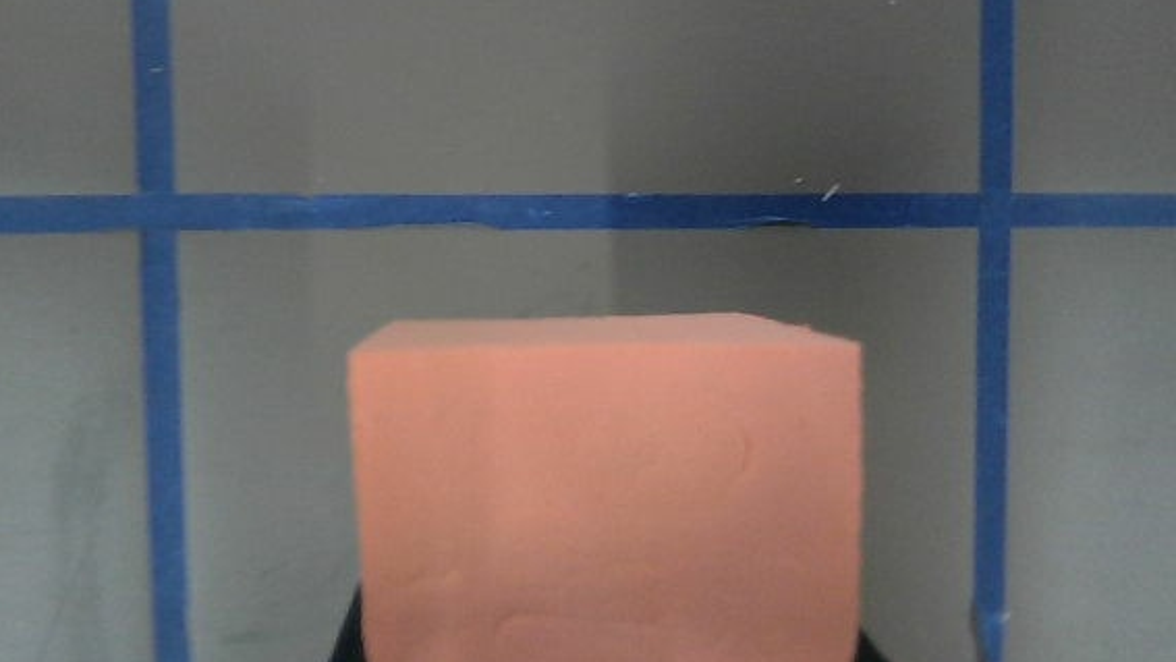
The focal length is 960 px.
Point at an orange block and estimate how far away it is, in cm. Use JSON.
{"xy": [610, 505], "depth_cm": 11.9}
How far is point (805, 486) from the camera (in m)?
0.120
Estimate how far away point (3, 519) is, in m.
0.260
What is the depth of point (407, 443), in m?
0.118
